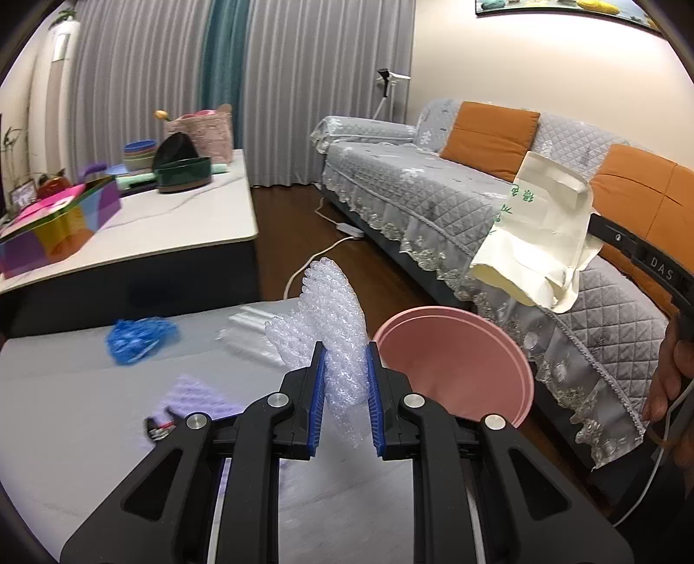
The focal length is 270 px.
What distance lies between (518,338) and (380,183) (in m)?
0.751

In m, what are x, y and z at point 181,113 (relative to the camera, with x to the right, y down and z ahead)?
(-1.212, -1.234, 1.376)

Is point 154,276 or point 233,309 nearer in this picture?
point 154,276

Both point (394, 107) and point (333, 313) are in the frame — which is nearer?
point (333, 313)

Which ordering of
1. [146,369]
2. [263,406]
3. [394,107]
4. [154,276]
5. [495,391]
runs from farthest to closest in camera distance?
[394,107], [495,391], [154,276], [146,369], [263,406]

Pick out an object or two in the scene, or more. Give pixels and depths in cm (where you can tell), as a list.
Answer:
- bubble wrap (334, 330): 11.7 cm
- grey table (65, 412)

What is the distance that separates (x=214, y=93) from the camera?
1351 millimetres

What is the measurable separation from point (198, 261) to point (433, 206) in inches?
25.92

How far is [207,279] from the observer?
302 mm

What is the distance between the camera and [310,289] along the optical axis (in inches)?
5.41

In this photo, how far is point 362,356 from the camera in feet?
0.353

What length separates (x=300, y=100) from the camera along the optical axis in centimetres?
170.7

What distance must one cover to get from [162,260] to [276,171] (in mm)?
1959

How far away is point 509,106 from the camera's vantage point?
103.7 centimetres

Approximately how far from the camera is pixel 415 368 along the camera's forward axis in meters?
0.479

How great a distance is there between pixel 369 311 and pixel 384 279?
200 mm

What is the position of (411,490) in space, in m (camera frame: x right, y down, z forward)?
(0.053, 0.171, 0.167)

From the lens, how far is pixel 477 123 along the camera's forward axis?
3.549ft
